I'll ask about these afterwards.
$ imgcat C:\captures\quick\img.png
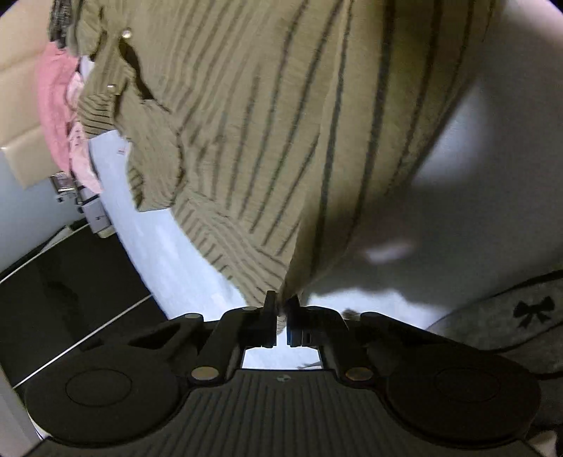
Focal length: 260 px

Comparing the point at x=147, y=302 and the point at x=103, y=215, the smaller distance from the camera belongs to the point at x=103, y=215.
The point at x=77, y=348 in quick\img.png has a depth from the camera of 5.0 ft.
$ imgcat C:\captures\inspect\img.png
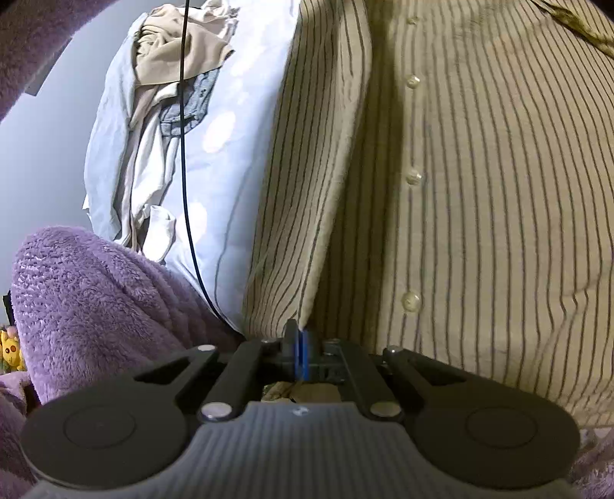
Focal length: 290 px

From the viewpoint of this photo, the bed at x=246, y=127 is 1.2 ft away.
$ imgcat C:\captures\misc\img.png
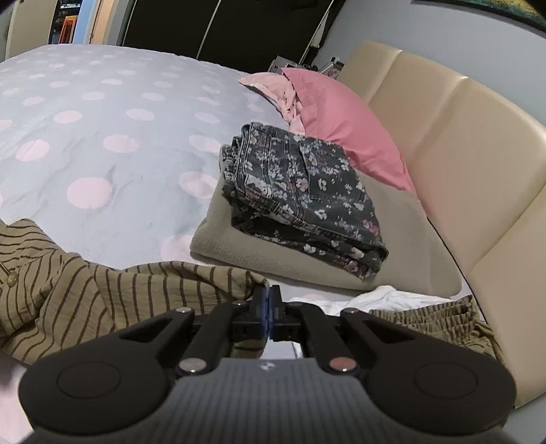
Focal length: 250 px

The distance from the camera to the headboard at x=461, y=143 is 2.1 ft.
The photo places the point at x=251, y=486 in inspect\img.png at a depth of 0.1 ft.
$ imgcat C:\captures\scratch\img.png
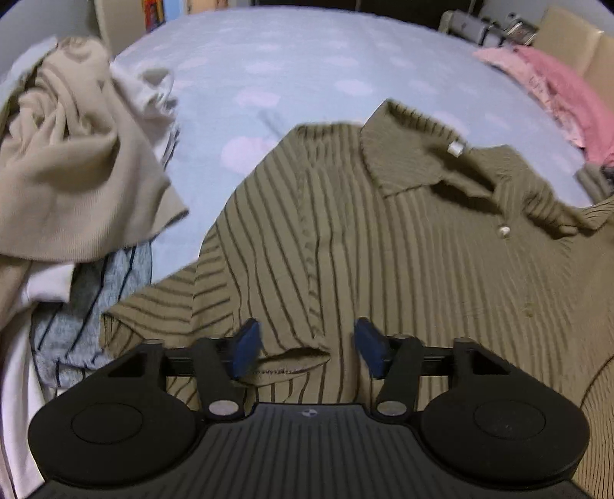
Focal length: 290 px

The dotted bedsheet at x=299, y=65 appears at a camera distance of 1.6 ft.
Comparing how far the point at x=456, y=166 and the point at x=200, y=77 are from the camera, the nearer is the point at x=456, y=166.
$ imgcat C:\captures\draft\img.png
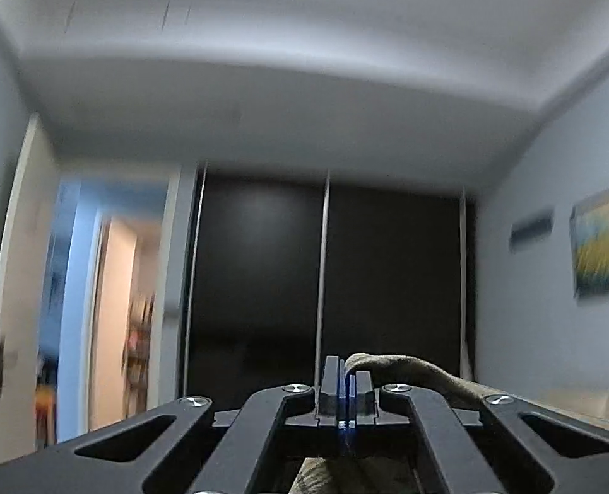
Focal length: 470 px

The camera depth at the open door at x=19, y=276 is 6.0 ft.
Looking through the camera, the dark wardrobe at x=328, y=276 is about 8.8 ft away.
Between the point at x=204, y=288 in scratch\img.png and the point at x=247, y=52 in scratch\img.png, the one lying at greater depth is the point at x=247, y=52 in scratch\img.png.
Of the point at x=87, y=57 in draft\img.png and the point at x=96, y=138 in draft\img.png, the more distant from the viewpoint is the point at x=96, y=138 in draft\img.png.
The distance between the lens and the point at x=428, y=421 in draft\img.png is 0.3 ft.
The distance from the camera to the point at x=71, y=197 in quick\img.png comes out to 5.4 ft.
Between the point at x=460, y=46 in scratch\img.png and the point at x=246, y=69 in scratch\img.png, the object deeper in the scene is the point at x=460, y=46 in scratch\img.png.
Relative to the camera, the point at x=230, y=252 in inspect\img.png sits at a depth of 1.1 ft.
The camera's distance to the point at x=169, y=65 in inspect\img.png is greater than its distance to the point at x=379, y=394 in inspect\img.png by 1.0 ft.
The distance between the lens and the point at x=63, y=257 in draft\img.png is 10.6 ft.
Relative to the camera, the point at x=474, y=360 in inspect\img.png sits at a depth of 0.5 ft.
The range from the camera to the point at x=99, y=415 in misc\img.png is 0.1 ft.
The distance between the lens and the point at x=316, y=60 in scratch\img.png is 1.6 ft.
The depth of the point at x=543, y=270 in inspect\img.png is 0.5 ft.
